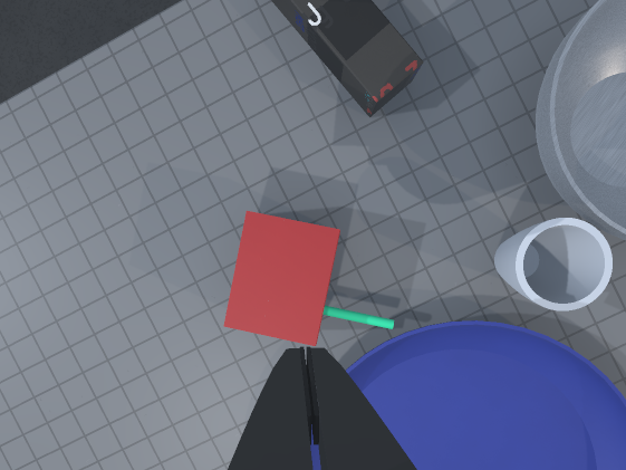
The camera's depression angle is 89°.
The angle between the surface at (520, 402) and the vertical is 90°.
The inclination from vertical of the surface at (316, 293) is 90°.
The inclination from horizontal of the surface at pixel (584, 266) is 82°.
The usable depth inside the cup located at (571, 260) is 2.2 inches.
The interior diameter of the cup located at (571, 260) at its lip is 1.6 inches.
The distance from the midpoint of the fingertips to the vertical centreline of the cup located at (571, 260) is 5.3 inches.
